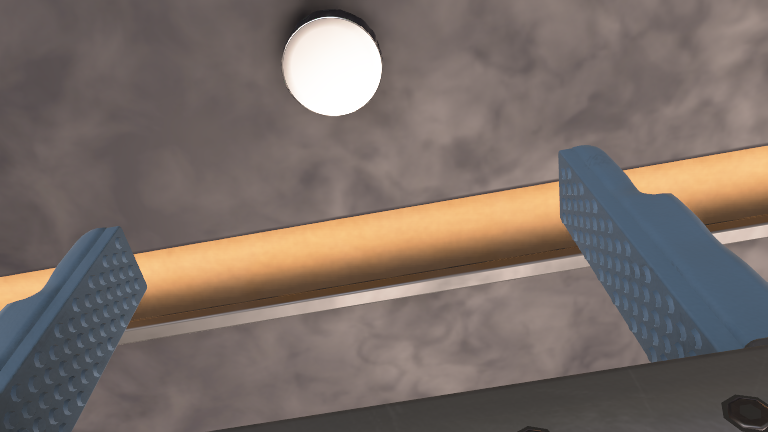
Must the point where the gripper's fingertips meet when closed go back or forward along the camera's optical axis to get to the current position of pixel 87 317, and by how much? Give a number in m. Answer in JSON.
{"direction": "back", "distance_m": 0.025}

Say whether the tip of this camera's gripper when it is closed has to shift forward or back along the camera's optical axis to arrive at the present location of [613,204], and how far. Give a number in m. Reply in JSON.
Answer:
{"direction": "back", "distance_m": 0.034}

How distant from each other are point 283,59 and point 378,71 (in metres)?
0.049

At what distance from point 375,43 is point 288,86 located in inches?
1.98

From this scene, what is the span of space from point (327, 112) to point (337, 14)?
0.050 metres

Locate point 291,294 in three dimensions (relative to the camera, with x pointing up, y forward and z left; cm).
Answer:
(-5.3, 39.8, 6.2)

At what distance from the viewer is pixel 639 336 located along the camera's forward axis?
11.0 centimetres

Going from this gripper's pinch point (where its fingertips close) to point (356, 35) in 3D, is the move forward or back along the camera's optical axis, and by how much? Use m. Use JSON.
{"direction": "forward", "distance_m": 0.144}

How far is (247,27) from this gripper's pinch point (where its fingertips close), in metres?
0.197

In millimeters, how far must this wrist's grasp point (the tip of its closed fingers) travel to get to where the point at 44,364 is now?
73

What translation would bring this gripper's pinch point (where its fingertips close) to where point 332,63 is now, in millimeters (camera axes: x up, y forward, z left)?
(80, 150, 16)

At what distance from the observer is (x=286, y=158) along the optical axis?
347 millimetres

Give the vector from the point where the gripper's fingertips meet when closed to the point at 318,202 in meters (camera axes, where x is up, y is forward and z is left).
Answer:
(0.010, 0.210, 0.030)

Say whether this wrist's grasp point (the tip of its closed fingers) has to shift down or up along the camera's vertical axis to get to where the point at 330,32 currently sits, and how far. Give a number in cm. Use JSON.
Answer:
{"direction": "up", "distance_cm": 9.3}

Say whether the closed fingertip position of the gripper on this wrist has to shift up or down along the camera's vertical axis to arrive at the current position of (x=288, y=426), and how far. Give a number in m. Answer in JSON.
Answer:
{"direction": "down", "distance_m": 0.022}

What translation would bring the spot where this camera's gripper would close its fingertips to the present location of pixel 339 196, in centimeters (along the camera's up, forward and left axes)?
(1.3, 20.8, 1.7)

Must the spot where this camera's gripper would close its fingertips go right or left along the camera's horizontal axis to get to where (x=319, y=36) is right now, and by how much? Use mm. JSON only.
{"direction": "left", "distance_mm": 22}

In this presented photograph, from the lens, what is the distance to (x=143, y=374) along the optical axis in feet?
1.362

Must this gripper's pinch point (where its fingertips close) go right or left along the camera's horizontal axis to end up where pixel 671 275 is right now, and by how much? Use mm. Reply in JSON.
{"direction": "right", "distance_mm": 58}

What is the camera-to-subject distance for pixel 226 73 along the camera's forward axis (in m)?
0.322
